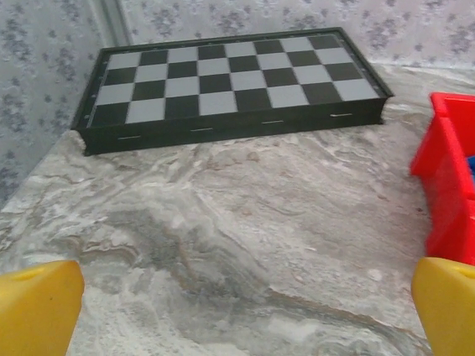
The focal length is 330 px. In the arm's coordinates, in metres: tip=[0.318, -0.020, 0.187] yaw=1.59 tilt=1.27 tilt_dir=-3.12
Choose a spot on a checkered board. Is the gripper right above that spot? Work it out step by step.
Checkered board: at (189, 81)
Spot straight below the gripper: below the picture
Gap right in the picture ≈ -0.071 m
Gap up in the picture ≈ 0.314 m
Picture right, in the arm's axes = (cos(yaw), sin(yaw)) = (cos(1.59), sin(1.59)) = (-0.019, 1.000)
Picture up, in the arm's axes = (-sin(yaw), cos(yaw)) = (-1.000, -0.019)
Move = gap right × picture right + gap up × picture up = -0.071 × (-0.019, 1.000) + 0.314 × (-1.000, -0.019) = (-0.313, -0.077) m
New position = tip + move = (0.318, -0.020) + (-0.313, -0.077) = (0.005, -0.097) m
Distance to move = √((-0.313)² + (-0.077)²) = 0.322 m
Lined up (within 0.02 m)? 0.322 ≥ 0.02, so no
